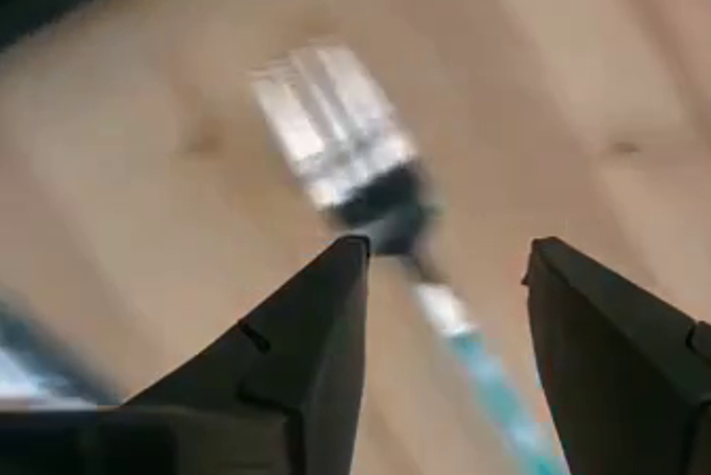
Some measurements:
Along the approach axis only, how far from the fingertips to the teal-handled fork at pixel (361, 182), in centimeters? 8.6 centimeters
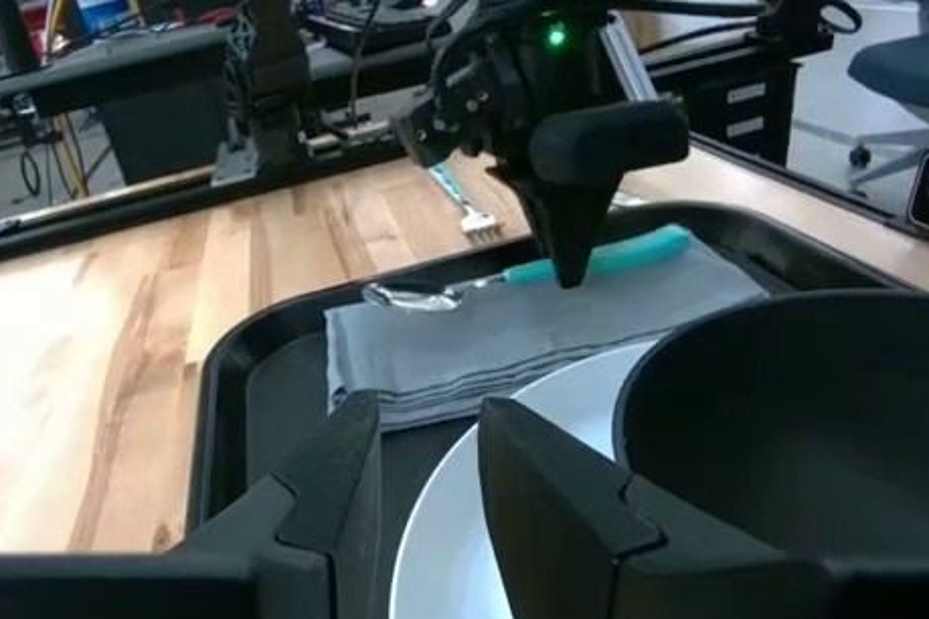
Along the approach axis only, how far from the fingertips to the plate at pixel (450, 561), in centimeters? 9.4 centimeters
